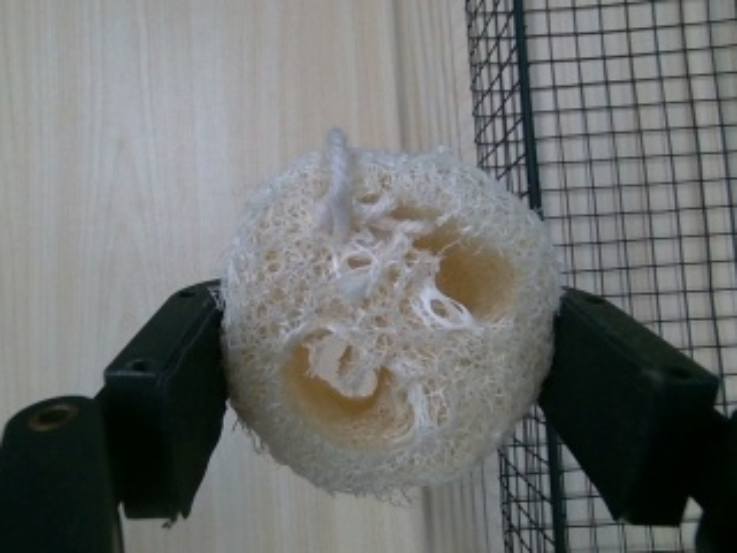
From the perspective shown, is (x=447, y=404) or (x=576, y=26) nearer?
(x=447, y=404)

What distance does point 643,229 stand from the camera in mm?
247

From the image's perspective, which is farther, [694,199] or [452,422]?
[694,199]

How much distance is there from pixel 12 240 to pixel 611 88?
305 millimetres

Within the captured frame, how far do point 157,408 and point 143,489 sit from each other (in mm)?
13

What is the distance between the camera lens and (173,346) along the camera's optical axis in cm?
6.9

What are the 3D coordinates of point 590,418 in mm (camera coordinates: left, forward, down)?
(-33, 78, 21)

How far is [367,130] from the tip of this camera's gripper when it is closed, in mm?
155

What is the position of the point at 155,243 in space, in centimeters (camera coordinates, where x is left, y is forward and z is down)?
(10.5, 24.0, -1.7)

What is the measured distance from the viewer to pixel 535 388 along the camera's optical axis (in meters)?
0.081

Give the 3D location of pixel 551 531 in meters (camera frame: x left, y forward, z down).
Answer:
(-0.085, 0.238, 0.118)

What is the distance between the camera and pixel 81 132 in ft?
0.794

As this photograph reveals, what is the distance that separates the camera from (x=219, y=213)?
24.2cm

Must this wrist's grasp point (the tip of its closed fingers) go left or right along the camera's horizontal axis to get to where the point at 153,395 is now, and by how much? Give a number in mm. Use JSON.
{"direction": "left", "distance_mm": 28}

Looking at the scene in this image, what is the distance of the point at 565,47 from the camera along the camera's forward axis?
0.825ft

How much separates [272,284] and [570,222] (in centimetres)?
21.0

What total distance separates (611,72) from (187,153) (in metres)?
0.212

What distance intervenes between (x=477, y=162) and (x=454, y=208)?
189 millimetres

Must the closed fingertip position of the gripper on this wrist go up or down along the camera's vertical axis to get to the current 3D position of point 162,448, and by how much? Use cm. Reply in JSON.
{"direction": "down", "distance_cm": 1.6}

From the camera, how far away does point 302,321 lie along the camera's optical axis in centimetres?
7.0

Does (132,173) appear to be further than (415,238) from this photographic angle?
Yes

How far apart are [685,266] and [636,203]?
1.45 inches

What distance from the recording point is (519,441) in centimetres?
24.1

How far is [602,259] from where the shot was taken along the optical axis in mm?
246

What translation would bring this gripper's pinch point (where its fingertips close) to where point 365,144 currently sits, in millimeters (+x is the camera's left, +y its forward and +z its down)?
(3, 133, -71)
